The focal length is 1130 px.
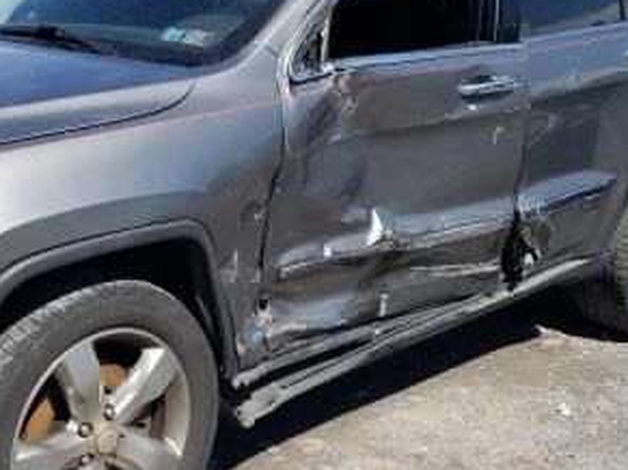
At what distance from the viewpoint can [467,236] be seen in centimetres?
390

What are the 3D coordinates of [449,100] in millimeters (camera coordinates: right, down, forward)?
(431, -434, 3721)

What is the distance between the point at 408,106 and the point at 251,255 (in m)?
0.79

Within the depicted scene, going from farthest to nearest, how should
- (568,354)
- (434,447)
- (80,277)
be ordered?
(568,354) > (434,447) > (80,277)

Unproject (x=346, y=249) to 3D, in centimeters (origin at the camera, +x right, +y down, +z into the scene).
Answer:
(9, 4, 340)

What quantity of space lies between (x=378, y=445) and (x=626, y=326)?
166cm

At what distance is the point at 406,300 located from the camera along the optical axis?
3.72m

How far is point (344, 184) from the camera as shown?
3.36 meters

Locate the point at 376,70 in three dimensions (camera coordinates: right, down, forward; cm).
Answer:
(18, -50, 347)

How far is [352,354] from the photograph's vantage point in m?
3.54

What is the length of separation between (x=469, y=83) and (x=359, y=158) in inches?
23.9

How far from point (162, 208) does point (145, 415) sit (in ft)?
1.99

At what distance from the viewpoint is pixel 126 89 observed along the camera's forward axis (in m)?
2.90

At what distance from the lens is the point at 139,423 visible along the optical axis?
3035mm

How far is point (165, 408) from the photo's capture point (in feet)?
9.94

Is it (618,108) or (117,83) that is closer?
(117,83)

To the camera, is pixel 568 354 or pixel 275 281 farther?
pixel 568 354

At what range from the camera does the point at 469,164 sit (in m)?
3.85

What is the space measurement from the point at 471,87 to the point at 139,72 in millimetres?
1242

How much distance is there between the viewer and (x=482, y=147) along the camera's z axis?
3901mm

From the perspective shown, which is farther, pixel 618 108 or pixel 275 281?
pixel 618 108

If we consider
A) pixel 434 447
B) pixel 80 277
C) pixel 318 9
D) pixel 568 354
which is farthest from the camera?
pixel 568 354

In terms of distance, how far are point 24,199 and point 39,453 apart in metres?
0.64
